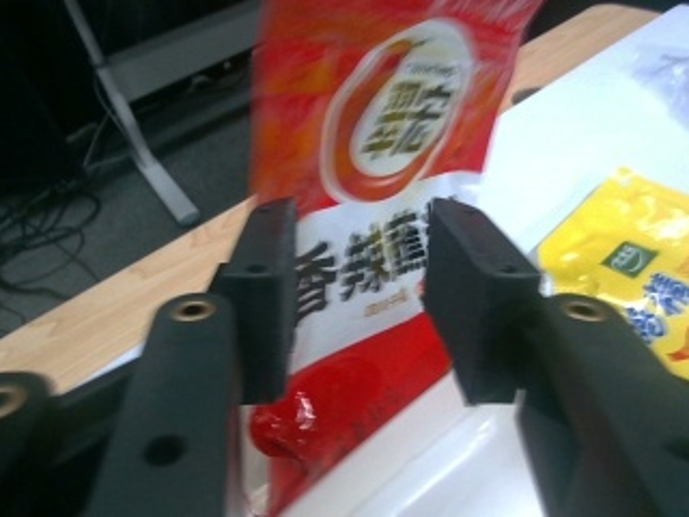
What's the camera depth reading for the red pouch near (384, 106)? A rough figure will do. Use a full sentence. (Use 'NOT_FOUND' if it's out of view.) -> From the viewpoint of this photo, the red pouch near (384, 106) is 14 centimetres away.
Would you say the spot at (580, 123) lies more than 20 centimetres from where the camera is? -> yes
